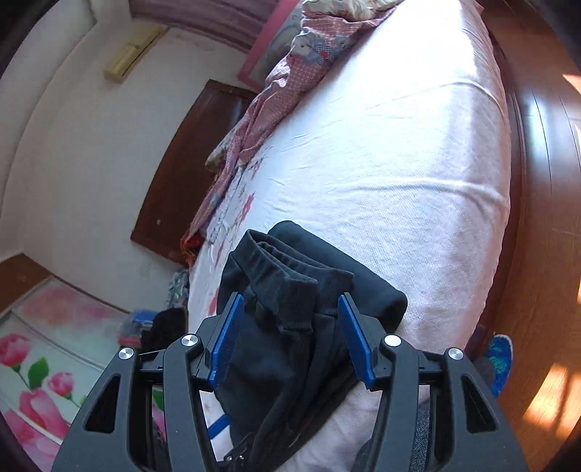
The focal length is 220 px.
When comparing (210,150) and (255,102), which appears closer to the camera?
(255,102)

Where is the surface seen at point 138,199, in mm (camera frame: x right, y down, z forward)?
(-1428, -412, 1744)

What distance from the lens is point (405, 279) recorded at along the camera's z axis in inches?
6.50

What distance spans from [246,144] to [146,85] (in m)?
1.764

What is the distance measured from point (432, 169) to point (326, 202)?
0.161 meters

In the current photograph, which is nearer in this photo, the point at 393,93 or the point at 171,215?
the point at 393,93

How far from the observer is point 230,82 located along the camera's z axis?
6.203 feet

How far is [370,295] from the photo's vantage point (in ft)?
0.526

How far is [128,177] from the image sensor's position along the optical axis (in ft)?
5.452

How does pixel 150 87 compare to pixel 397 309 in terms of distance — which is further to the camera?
pixel 150 87

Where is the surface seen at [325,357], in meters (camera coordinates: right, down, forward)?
(0.028, 0.091, 0.161)

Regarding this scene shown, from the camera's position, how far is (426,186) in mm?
175

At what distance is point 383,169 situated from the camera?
234 millimetres

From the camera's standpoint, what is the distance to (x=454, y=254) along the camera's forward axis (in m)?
0.136

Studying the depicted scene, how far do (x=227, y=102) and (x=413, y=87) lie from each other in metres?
2.164

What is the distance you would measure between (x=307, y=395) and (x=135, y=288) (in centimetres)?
234.3

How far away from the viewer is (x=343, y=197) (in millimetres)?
282

